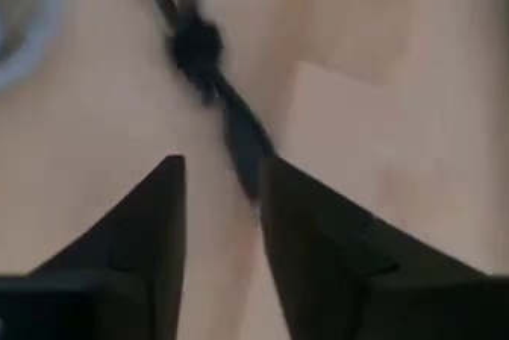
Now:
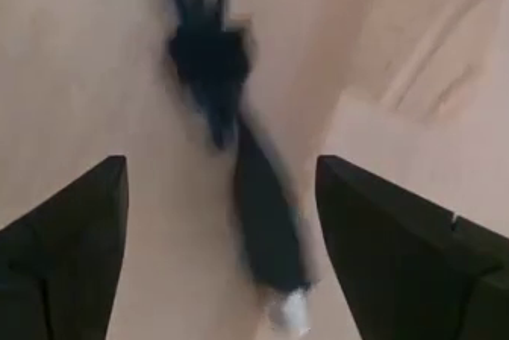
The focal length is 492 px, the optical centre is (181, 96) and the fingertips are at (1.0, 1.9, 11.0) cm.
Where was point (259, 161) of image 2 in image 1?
[238, 115]
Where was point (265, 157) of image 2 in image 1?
[245, 114]
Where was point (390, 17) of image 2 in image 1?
[331, 3]
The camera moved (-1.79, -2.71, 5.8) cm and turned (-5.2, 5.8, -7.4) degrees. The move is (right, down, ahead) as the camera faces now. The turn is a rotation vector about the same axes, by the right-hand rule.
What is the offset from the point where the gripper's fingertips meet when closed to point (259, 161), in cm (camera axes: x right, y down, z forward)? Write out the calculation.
Match in image 1: (238, 115)
Lens distortion: small
Corrected for the turn = (238, 115) rotated by (5.2, -5.8, 7.4) degrees = (188, 74)
Disparity in y = 74 − 161 = -87 px
Pixels from centre = 74 − 96 = -22 px
Depth = (focal length × move down − pixels from centre × move ahead) ÷ disparity = (492 × (-2.71) − (-22) × 5.8) ÷ (-87) = (-1333.32 − (-127.6)) ÷ (-87) = -1205.72 ÷ (-87) = 13.9 cm
Right of the camera = (x − centre x) × depth ÷ focal length = (259 − 181) × 13.9 ÷ 492 = 2.2 cm
Down from the camera = (y − centre y) × depth ÷ focal length = (161 − 96) × 13.9 ÷ 492 = 1.8 cm
Offset = (right, down, depth) − fingertips = (2.2, 1.8, 13.9) − (1.0, 1.9, 11.0) = (1.2, -0.1, 2.9) cm
Would the fingertips close on that exact spot? no
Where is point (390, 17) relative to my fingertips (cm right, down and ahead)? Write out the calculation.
Match in image 1: (331, 3)
Lens distortion: small
Corrected for the turn = (331, 3) rotated by (5.2, -5.8, 7.4) degrees = (294, -24)
Disparity in x = 294 − 390 = -96 px
Pixels from centre = 294 − 181 = 113 px
Depth = (focal length × move right − pixels from centre × move ahead) ÷ disparity = (492 × (-1.79) − 113 × 5.8) ÷ (-96) = (-880.68 − 655.4) ÷ (-96) = -1536.08 ÷ (-96) = 16.0 cm
Right of the camera = (x − centre x) × depth ÷ focal length = (390 − 181) × 16.0 ÷ 492 = 6.8 cm
Down from the camera = (y − centre y) × depth ÷ focal length = (17 − 96) × 16.0 ÷ 492 = -2.6 cm
Offset = (right, down, depth) − fingertips = (6.8, -2.6, 16.0) − (1.0, 1.9, 11.0) = (5.8, -4.5, 5.0) cm
Would the fingertips close on that exact spot? no
